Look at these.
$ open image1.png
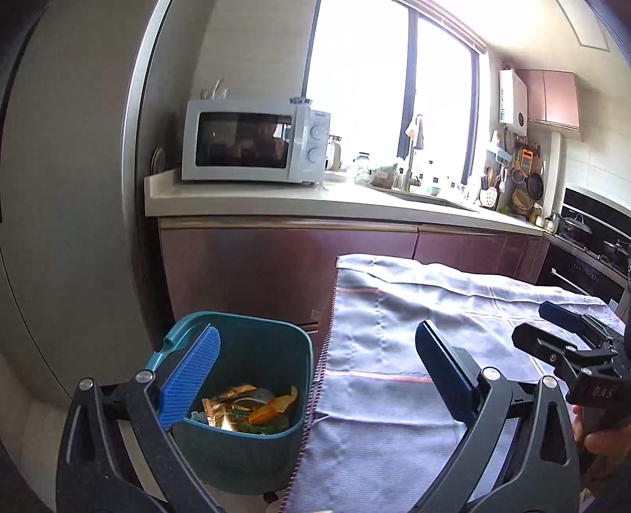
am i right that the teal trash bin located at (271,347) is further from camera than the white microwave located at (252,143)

No

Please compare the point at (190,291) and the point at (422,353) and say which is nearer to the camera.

point at (422,353)

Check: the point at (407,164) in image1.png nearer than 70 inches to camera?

Yes

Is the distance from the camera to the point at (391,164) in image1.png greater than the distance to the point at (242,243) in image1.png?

Yes

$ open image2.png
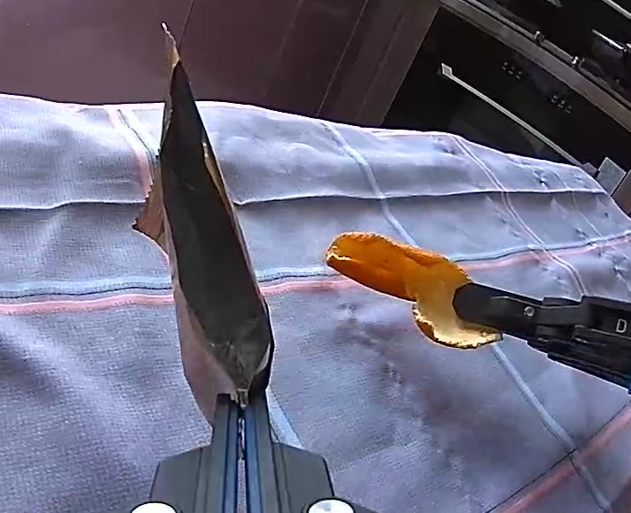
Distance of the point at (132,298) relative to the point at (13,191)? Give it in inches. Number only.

3.2

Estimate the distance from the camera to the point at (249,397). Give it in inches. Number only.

4.5

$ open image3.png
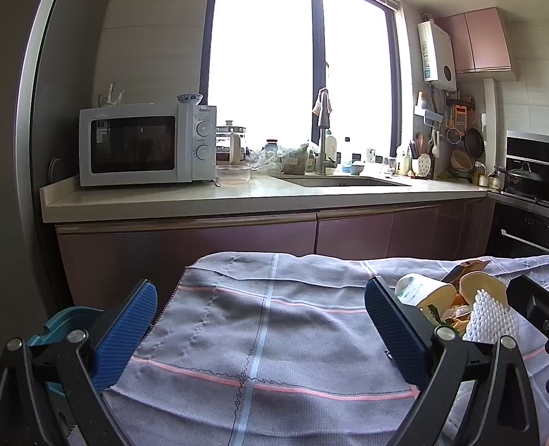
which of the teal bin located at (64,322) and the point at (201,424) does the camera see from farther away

teal bin located at (64,322)

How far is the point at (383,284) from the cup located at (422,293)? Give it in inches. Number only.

8.7

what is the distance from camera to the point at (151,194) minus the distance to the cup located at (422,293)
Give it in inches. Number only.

13.9

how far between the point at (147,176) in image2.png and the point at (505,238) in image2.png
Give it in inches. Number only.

11.5

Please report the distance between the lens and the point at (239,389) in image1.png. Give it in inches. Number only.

12.7

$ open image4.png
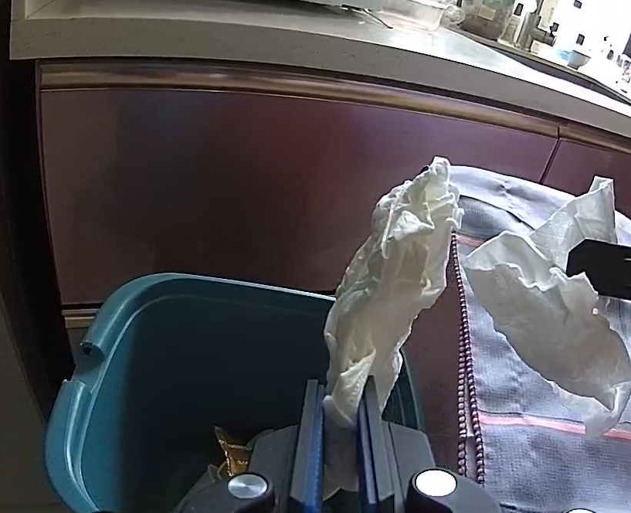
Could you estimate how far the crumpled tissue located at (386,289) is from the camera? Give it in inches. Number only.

5.1

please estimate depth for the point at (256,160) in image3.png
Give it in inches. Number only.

47.5

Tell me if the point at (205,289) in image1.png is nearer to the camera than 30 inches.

Yes

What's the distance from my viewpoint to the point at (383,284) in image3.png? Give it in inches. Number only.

4.0

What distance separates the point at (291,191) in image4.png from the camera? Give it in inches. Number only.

22.7

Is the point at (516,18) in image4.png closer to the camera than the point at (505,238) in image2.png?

No

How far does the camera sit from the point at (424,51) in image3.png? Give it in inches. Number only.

56.0

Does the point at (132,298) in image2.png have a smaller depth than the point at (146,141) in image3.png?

Yes

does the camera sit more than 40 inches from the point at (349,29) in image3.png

Yes

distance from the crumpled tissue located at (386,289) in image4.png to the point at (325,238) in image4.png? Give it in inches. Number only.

20.1

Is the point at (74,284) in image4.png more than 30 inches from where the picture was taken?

No

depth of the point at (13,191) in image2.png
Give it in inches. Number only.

9.0

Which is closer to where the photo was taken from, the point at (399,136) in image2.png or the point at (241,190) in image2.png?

point at (241,190) in image2.png

